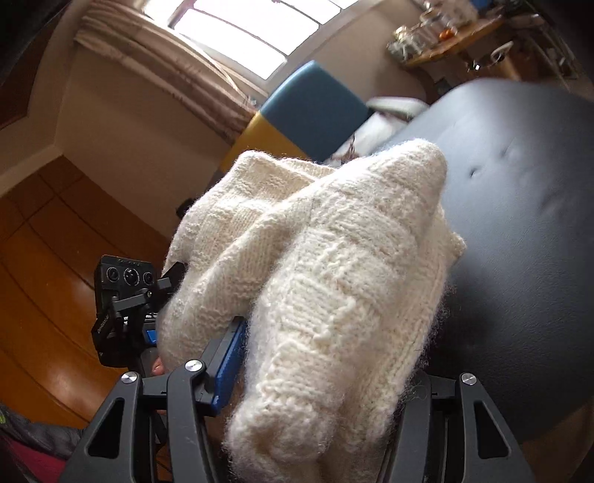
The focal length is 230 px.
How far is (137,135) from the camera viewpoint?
1096 millimetres

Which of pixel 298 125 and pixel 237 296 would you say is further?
pixel 298 125

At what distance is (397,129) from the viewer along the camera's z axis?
649mm

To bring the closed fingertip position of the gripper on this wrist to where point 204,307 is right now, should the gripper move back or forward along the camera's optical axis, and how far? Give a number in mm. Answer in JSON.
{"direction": "back", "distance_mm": 22}

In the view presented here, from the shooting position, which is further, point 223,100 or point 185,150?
point 185,150

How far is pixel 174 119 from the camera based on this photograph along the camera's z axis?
42.23 inches

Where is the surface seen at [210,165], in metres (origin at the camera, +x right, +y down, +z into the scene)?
(-0.544, -0.603, 1.310)

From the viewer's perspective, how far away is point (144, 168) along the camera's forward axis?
126.4 cm

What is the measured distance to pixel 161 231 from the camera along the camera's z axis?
162.5 centimetres

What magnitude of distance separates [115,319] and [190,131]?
1416mm

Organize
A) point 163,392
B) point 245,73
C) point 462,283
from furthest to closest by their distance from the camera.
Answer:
point 245,73
point 462,283
point 163,392

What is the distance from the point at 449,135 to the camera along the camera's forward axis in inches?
10.89

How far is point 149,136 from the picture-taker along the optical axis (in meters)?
1.120

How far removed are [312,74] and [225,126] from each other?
0.574 meters

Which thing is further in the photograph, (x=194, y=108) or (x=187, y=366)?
(x=194, y=108)

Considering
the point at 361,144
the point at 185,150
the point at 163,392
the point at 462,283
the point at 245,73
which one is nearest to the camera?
the point at 163,392

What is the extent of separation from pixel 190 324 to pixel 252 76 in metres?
1.377

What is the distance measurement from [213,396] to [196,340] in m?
0.055

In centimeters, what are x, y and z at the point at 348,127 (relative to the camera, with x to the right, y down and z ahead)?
(23.3, -57.8, 86.1)

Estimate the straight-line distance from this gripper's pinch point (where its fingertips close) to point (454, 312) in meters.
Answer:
0.137

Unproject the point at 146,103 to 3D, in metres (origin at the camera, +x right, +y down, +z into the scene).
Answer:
(-0.932, -0.976, 0.950)

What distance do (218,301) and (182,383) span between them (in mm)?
48

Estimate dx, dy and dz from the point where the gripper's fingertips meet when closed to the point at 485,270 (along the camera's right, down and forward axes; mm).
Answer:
(163, -27, 19)

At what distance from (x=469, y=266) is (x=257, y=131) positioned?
108.3cm

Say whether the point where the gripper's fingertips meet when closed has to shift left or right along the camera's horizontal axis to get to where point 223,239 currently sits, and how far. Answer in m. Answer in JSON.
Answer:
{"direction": "left", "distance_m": 0.038}

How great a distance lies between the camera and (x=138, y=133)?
3.561ft

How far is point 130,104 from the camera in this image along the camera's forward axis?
0.918 meters
